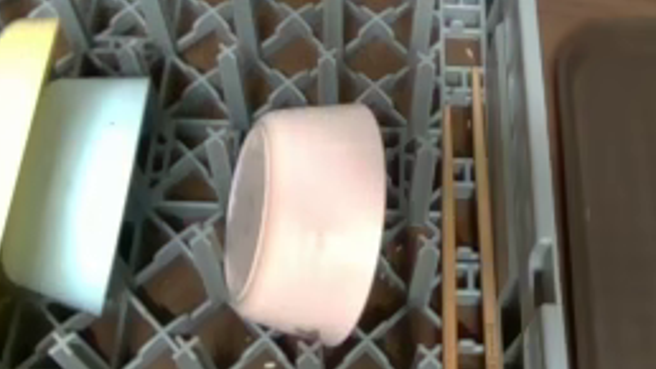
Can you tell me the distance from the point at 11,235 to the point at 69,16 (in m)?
0.191

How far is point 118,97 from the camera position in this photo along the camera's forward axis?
0.383 metres

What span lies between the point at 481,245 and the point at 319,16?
192 millimetres

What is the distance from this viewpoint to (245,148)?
1.325 feet

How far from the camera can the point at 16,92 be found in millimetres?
313

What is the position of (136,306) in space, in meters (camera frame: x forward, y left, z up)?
(0.456, 0.102, -0.065)

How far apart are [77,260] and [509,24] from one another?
264 mm

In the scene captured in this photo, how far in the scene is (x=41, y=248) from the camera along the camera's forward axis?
366 mm

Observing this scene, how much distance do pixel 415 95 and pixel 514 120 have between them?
3.06 inches

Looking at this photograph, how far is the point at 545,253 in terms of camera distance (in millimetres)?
381

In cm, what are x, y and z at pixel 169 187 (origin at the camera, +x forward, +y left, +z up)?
(49.2, 9.2, -0.1)

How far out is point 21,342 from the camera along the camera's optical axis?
44.7 cm

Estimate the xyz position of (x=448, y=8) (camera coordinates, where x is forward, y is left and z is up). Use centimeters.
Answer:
(53.9, -8.1, 11.6)

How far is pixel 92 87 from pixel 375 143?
0.435 ft

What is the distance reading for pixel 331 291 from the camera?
1.176 ft

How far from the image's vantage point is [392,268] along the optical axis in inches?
18.40

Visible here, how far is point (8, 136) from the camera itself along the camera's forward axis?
0.306 m
